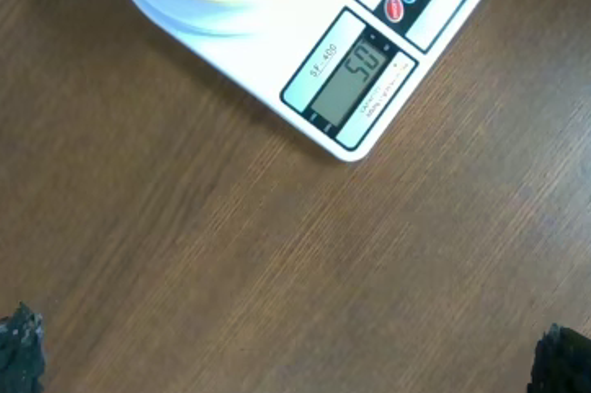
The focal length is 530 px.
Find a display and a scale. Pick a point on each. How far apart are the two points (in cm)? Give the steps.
Display: pixel (358, 70), depth ≈ 31.2 cm
Scale: pixel (330, 41), depth ≈ 31.1 cm
Offset in the image plane ≈ 2.4 cm
Depth offset = 31.2 - 31.1 = 0.1 cm
Straight-line distance = √(offset in the image plane² + depth offset²) = √(2.4² + 0.1²) = 2.4 cm
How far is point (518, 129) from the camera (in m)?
0.326
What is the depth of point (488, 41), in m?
0.330
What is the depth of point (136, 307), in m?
0.326
